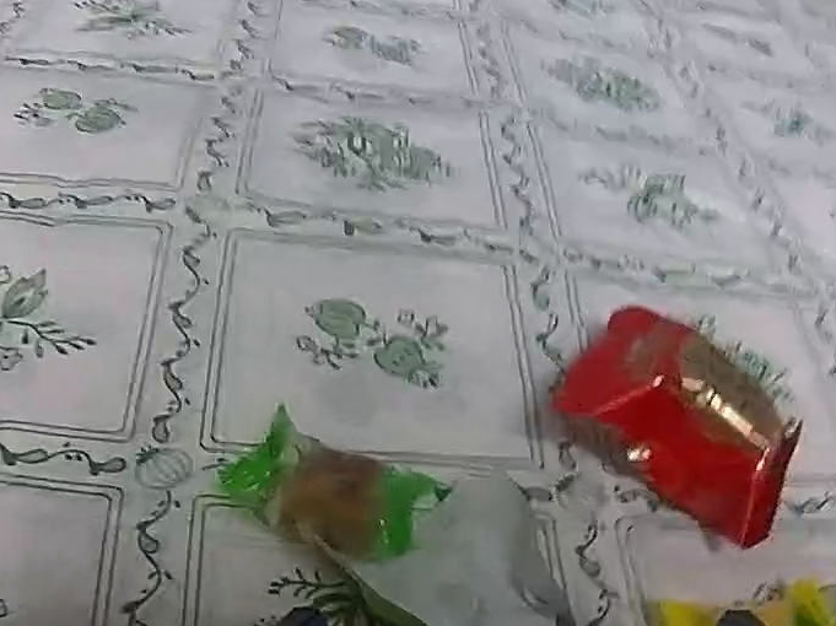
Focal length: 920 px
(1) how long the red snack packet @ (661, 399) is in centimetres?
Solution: 6.1
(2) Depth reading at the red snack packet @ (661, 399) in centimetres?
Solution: 21.8
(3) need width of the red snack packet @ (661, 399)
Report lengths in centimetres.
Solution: 3.8
